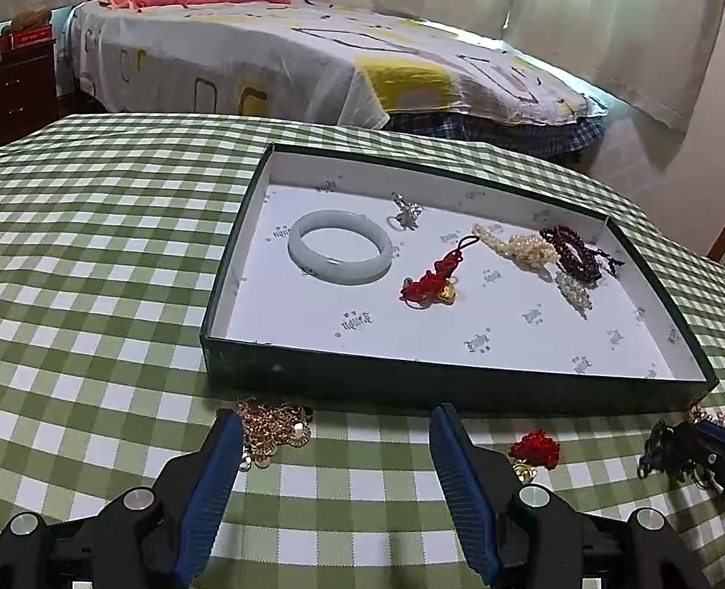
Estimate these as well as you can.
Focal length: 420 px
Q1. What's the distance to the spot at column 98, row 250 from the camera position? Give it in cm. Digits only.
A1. 23.5

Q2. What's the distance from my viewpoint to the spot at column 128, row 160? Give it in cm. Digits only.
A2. 33.0

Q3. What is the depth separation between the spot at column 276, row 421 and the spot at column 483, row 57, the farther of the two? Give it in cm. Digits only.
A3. 98.1

